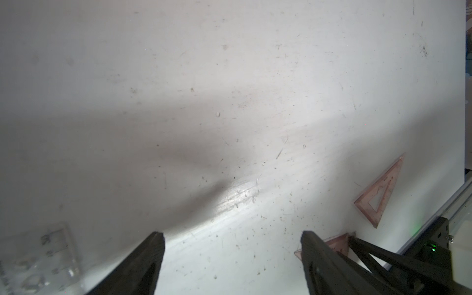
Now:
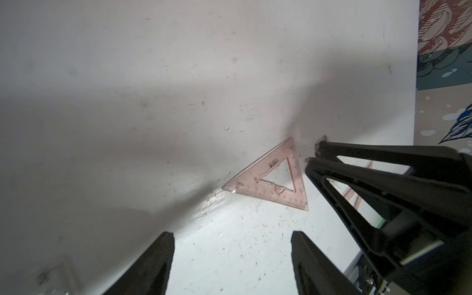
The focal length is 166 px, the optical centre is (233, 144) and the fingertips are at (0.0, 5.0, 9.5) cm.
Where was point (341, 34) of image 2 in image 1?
[355, 13]
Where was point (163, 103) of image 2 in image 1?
[152, 89]
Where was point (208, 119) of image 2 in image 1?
[197, 105]
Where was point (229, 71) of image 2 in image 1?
[219, 58]
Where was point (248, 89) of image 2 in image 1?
[241, 75]
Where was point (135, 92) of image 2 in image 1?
[125, 80]
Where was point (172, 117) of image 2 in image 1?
[161, 103]
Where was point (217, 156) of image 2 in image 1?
[208, 143]
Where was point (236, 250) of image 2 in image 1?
[230, 239]
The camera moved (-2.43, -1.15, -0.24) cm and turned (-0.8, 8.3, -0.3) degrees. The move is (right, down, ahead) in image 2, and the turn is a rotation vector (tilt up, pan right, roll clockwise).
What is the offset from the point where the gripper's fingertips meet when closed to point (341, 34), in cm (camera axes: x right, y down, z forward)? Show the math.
Match in image 1: (355, 13)
Lens distortion: small
Without the rotation = (355, 13) rotated by (0.8, -8.3, 0.3) degrees = (323, 22)
Parallax in x = 323 - 341 = -18 px
Pixels from centre = 323 - 233 = 90 px
Depth = (focal length * move right - pixels from centre * move ahead) / parallax = (166 * (-2.43) - 90 * (-0.24)) / (-18) = (-403.38 - (-21.6)) / (-18) = -381.78 / (-18) = 21.2 cm
Right of the camera ~ 13.9 cm
Down from the camera ~ -13.3 cm
Offset = (right, down, depth) - fingertips = (13.9, -13.3, 21.2) - (0.0, 5.0, 9.5) = (13.9, -18.3, 11.7) cm
Between the fingers? no
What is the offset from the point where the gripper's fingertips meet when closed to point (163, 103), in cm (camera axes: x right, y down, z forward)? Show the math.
Match in image 1: (152, 89)
Lens distortion: small
Without the rotation = (152, 89) rotated by (0.8, -8.3, 0.3) degrees = (120, 81)
Parallax in x = 120 - 163 = -43 px
Pixels from centre = 120 - 233 = -113 px
Depth = (focal length * move right - pixels from centre * move ahead) / parallax = (166 * (-2.43) - (-113) * (-0.24)) / (-43) = (-403.38 - 27.12) / (-43) = -430.5 / (-43) = 10.0 cm
Right of the camera ~ -4.2 cm
Down from the camera ~ -2.3 cm
Offset = (right, down, depth) - fingertips = (-4.2, -2.3, 10.0) - (0.0, 5.0, 9.5) = (-4.2, -7.3, 0.5) cm
Between the fingers? no
